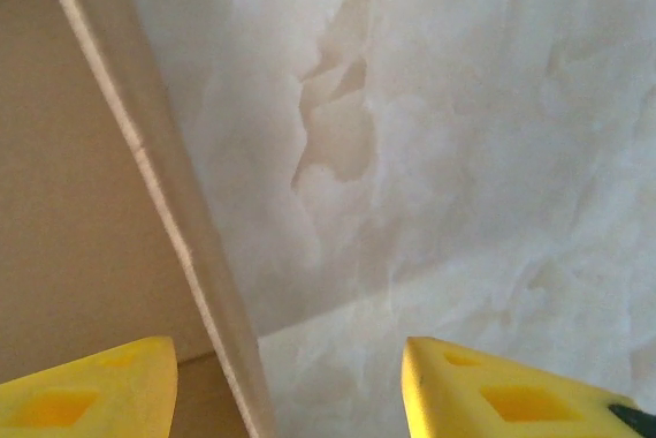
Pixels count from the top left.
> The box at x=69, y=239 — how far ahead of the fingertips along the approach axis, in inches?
2.1 inches.
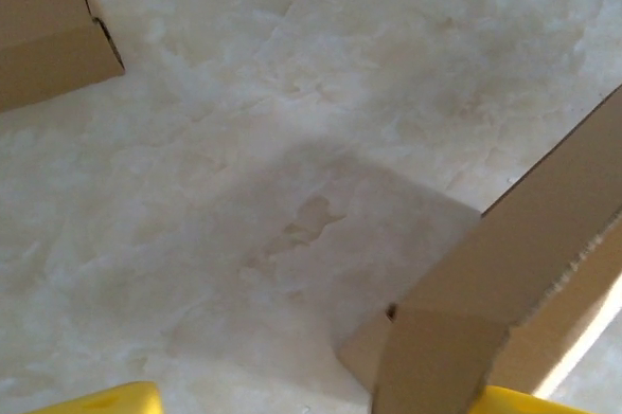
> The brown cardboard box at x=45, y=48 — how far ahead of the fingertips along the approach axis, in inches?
9.3 inches.
